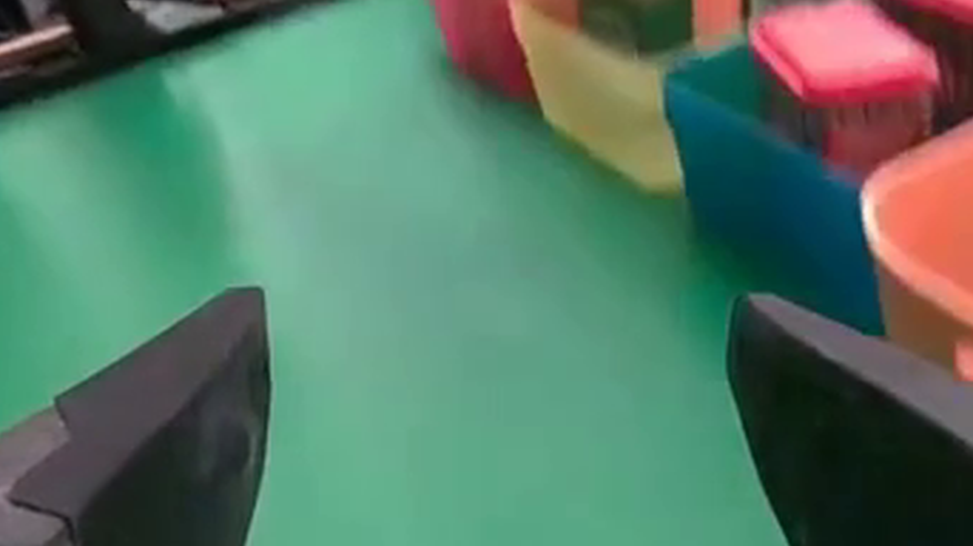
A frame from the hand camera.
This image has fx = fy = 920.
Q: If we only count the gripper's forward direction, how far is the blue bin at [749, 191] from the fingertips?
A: Around 22 cm.
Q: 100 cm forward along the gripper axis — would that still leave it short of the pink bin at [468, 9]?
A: Nope.
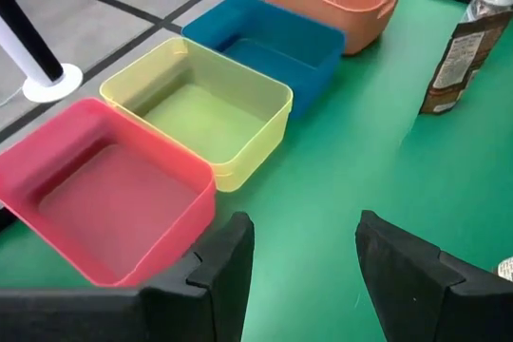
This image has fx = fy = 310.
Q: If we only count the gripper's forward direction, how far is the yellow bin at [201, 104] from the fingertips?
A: Around 32 cm.
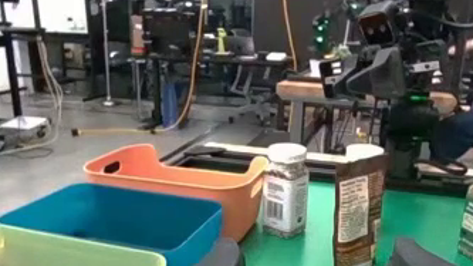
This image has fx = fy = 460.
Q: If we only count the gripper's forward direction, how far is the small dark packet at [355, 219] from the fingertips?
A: Around 31 cm.
